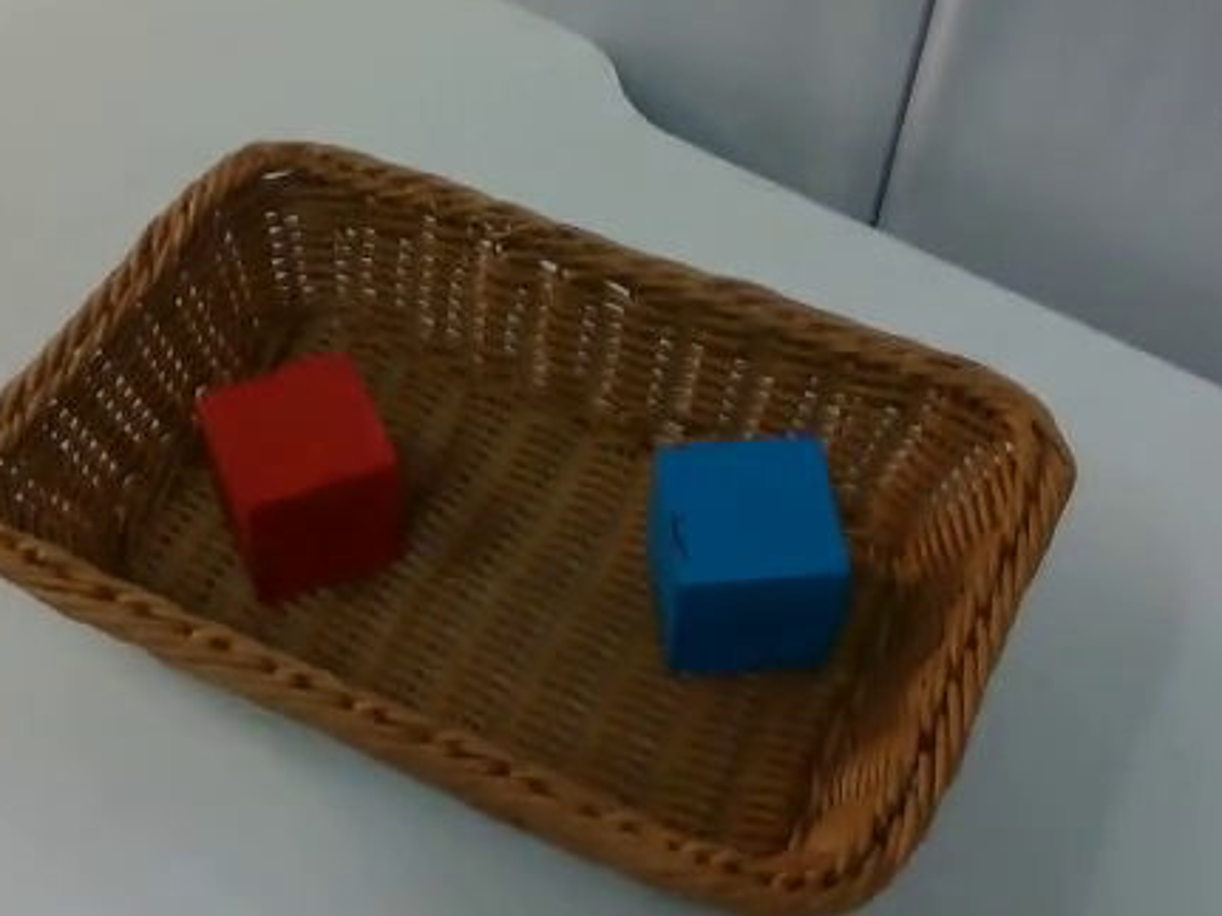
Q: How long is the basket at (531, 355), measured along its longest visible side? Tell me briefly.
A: Around 29.0 cm long.
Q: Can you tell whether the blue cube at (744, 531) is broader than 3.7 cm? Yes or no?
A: yes
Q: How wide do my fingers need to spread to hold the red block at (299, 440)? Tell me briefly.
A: The red block at (299, 440): about 5.1 cm.
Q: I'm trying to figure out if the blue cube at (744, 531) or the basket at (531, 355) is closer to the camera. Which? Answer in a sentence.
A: It's the blue cube.
